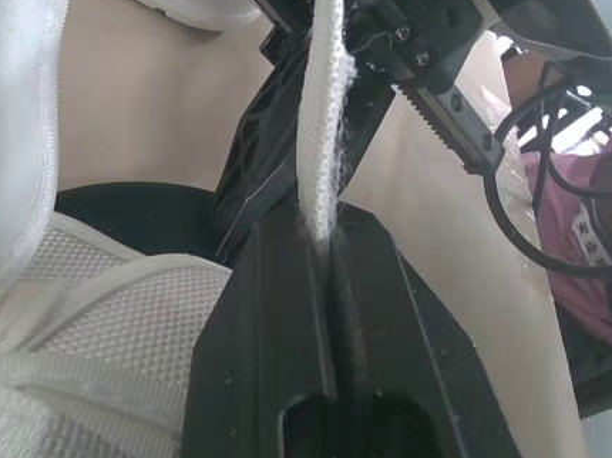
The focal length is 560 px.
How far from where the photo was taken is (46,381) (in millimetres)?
73

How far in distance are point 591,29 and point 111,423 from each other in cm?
11.7

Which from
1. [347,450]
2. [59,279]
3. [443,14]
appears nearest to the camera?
[347,450]

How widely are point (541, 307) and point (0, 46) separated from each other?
28.7 cm

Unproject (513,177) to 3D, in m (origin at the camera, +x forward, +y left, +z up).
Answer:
(0.353, -0.127, 0.033)

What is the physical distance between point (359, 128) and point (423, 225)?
4.86 inches

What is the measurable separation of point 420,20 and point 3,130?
11.2 centimetres

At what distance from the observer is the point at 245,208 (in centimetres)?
14.2

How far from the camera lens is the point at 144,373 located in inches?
3.25

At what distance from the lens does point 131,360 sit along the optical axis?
83 millimetres

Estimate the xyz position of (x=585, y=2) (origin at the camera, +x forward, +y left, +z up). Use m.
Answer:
(0.112, -0.055, 0.045)

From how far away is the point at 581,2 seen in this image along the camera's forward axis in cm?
11.3

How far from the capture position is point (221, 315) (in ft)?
0.22

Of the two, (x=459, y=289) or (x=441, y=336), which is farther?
(x=459, y=289)

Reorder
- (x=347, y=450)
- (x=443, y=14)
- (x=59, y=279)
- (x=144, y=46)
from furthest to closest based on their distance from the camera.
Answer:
1. (x=144, y=46)
2. (x=443, y=14)
3. (x=59, y=279)
4. (x=347, y=450)

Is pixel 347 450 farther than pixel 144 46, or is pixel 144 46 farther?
pixel 144 46

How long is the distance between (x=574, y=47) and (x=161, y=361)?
11.3 centimetres

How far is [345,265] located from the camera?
0.235 feet

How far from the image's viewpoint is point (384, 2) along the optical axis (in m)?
0.14

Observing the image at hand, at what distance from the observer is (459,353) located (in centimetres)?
6.5

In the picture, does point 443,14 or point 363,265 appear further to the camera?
point 443,14

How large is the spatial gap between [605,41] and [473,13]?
46 mm

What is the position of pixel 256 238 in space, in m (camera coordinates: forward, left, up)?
(0.077, 0.007, -0.001)
